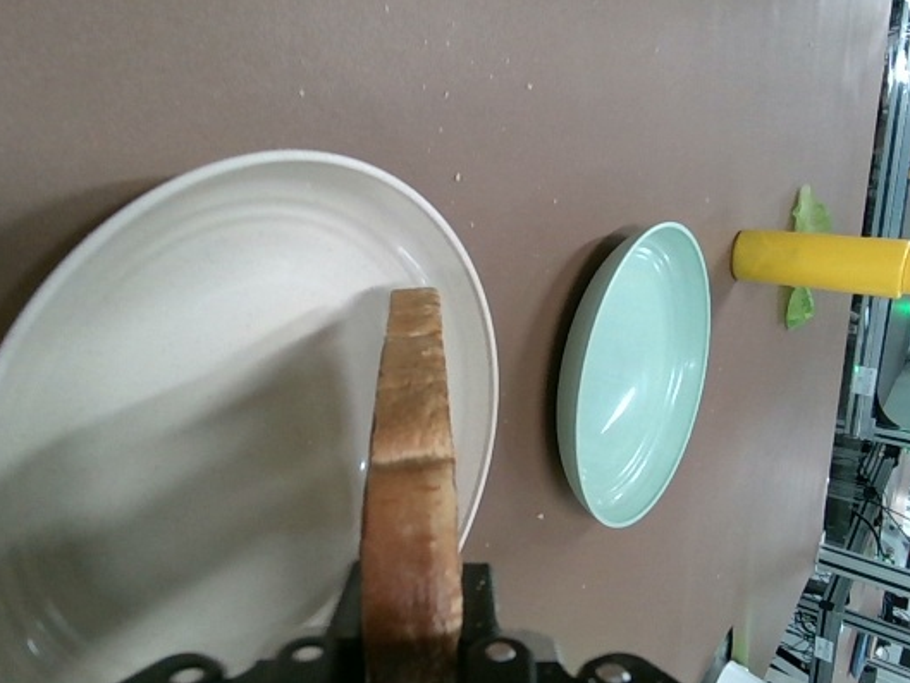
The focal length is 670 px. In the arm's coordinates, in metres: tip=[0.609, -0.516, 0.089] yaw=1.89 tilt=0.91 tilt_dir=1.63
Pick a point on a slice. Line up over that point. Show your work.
Slice: pixel (410, 446)
Spot straight below the gripper: (230, 498)
Error right in the image ≈ -0.009 m (as if seen from straight overhead; perspective puts the point's pixel right of the landing spot)
Error up in the image ≈ 0.047 m
Image right, in the arm's axes = (cos(yaw), sin(yaw)) = (cos(1.89), sin(1.89)) = (-0.314, 0.949)
Image up, in the arm's axes = (-sin(yaw), cos(yaw)) = (-0.949, -0.314)
Move = error right × image right + error up × image up = -0.009 × (-0.314, 0.949) + 0.047 × (-0.949, -0.314) = (-0.042, -0.023) m
Target = tip + move = (0.609, -0.516) + (-0.042, -0.023) = (0.567, -0.539) m
Length of the move = √((-0.042)² + (-0.023)²) = 0.048 m
Lined up to begin with (within 0.02 m)? 0.048 ≥ 0.02, so no
